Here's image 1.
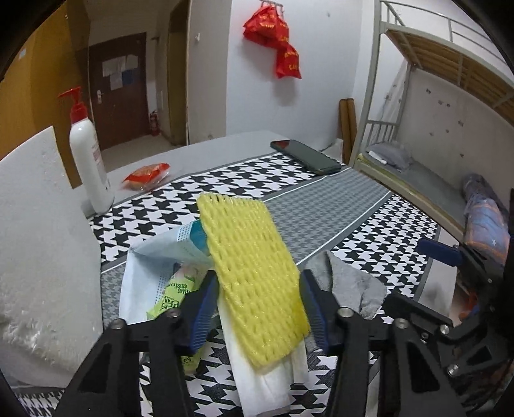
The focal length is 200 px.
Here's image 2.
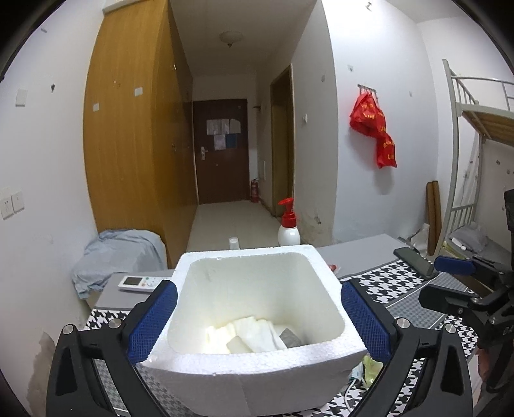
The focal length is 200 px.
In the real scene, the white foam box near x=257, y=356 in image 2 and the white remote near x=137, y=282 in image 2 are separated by 41.2 centimetres, point to point.
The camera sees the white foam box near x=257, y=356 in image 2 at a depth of 11.3 centimetres.
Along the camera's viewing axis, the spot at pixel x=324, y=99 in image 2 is 126.9 centimetres out.
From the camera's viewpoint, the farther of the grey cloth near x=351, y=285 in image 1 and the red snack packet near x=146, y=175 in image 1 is the red snack packet.
